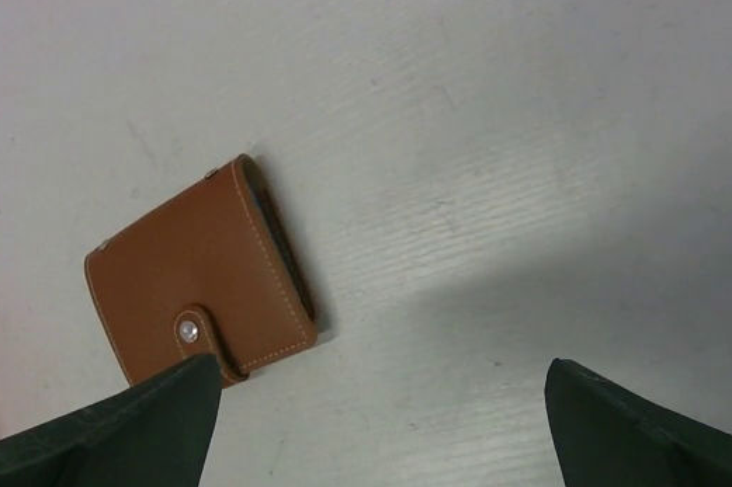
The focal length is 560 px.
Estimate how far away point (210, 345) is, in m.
0.228
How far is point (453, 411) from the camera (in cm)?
21.1
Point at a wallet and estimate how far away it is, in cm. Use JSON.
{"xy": [201, 277], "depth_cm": 22.9}
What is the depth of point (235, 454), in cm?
25.6
